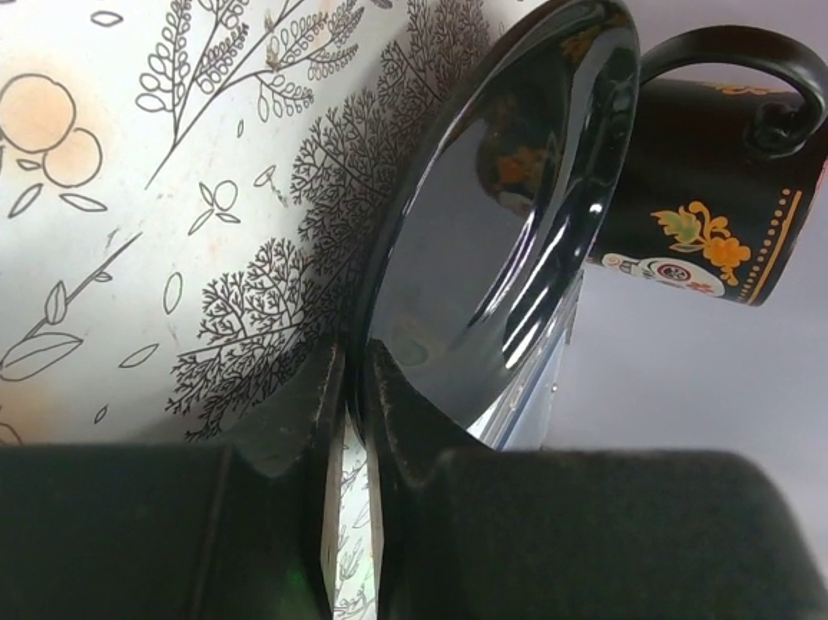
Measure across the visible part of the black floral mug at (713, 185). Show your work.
Physical size ~ 12.2 cm
Edge pixels: (685, 288), (756, 29)
Size in pixels = sqrt((756 - 685)**2 + (288 - 29)**2) = 269 px
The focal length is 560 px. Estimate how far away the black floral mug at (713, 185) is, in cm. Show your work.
Distance = focal length * physical size / size in pixels = 560 * 12.2 / 269 = 25.4 cm
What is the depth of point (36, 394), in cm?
8.2
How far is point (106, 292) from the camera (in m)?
0.09
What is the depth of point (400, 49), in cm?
13.9
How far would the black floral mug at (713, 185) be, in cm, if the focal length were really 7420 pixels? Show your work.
Distance = focal length * physical size / size in pixels = 7420 * 12.2 / 269 = 336.5 cm
